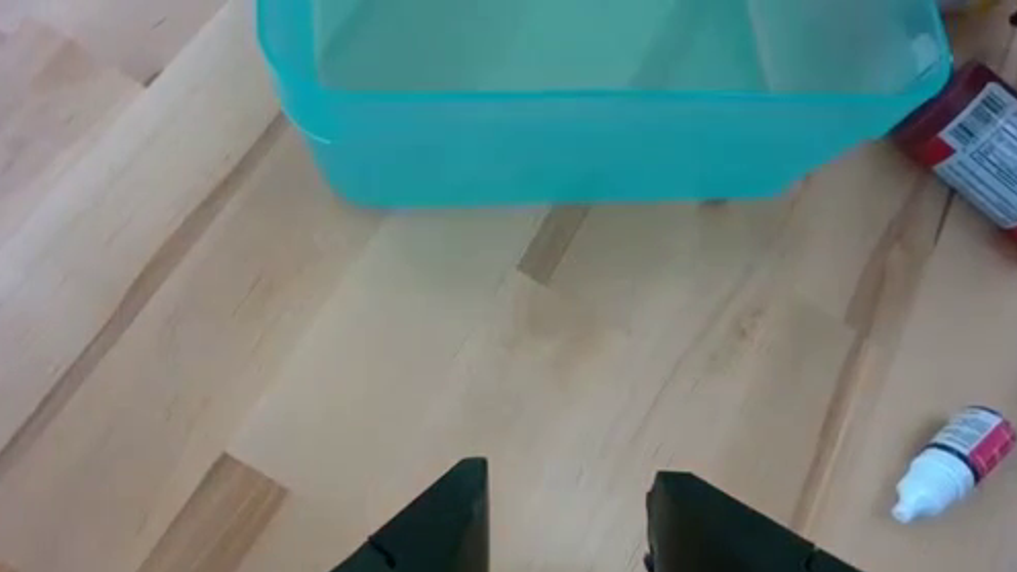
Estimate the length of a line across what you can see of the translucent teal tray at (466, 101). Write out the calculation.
Real size: about 17.4 cm
Opposite edges: (283, 103), (919, 103)
Size in pixels = 919 - 283 = 636 px
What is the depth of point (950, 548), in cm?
22.3
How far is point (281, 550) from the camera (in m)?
0.186
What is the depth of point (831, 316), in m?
0.236
